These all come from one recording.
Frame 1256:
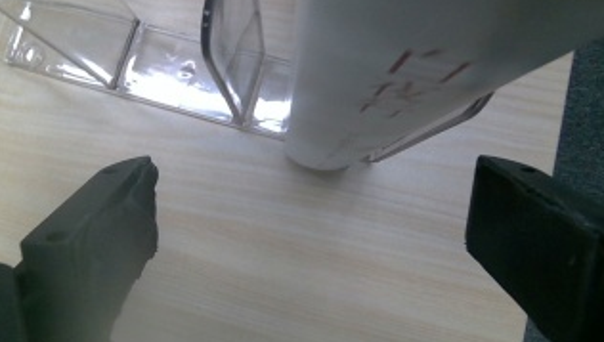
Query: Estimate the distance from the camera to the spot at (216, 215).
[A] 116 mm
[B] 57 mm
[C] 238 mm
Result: [C] 238 mm
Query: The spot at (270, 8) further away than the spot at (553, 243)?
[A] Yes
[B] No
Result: [A] Yes
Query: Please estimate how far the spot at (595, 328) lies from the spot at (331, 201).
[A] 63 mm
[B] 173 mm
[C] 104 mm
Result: [B] 173 mm
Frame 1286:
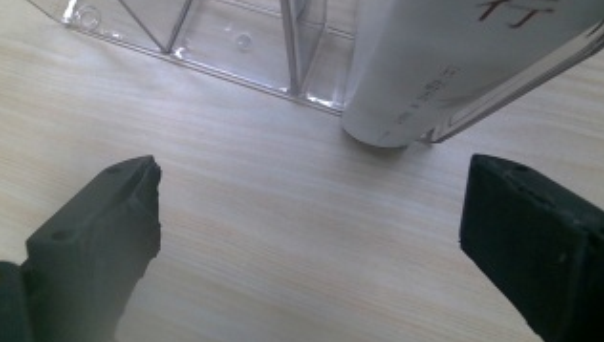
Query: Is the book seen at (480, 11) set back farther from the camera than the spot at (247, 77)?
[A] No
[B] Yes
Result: [A] No
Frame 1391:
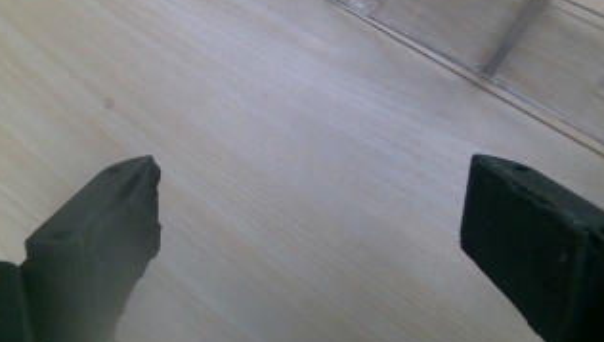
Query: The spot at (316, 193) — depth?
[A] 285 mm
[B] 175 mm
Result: [B] 175 mm
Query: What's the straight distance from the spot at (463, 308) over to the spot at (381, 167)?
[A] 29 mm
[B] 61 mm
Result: [B] 61 mm
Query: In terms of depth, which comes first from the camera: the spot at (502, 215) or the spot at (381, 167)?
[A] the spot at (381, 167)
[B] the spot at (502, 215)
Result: [B] the spot at (502, 215)
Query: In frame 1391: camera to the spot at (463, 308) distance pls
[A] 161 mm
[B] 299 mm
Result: [A] 161 mm
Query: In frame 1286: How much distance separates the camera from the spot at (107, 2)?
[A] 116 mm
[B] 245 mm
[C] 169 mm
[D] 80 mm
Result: [B] 245 mm
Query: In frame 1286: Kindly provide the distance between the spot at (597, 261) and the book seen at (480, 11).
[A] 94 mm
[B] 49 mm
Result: [B] 49 mm
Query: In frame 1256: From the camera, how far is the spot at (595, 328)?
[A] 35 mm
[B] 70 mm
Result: [B] 70 mm
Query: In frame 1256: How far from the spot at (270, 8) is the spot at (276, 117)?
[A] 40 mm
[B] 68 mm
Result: [B] 68 mm
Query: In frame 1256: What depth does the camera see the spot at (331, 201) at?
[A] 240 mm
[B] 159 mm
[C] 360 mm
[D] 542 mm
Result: [A] 240 mm
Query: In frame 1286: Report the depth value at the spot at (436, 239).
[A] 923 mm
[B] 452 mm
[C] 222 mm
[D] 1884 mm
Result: [C] 222 mm
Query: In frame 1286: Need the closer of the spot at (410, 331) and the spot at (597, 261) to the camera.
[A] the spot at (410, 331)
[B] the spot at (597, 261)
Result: [B] the spot at (597, 261)
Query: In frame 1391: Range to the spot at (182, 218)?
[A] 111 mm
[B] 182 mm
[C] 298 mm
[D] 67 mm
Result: [B] 182 mm
